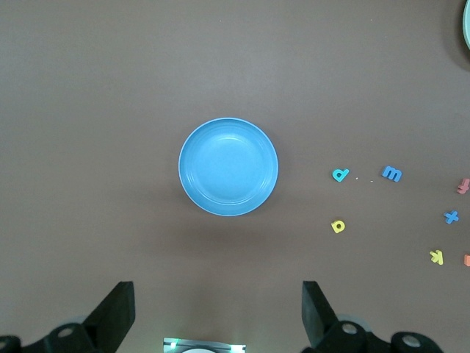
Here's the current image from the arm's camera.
Query: Could you estimate how far the blue plate near (228, 156) is from the camera?
(A) 29 cm
(B) 14 cm
(C) 58 cm
(D) 7 cm
Result: C
